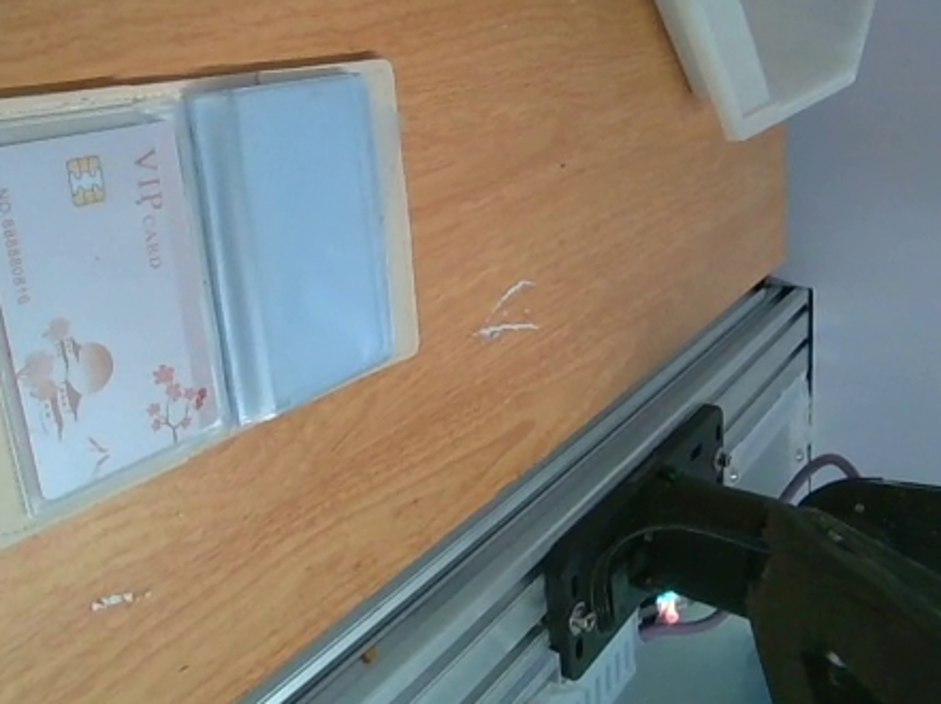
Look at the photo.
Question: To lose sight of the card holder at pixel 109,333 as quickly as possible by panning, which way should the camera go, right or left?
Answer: Right.

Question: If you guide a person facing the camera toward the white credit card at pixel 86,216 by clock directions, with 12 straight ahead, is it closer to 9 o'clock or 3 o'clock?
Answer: 3 o'clock.

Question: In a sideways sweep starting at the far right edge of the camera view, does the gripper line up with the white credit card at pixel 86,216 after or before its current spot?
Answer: After.

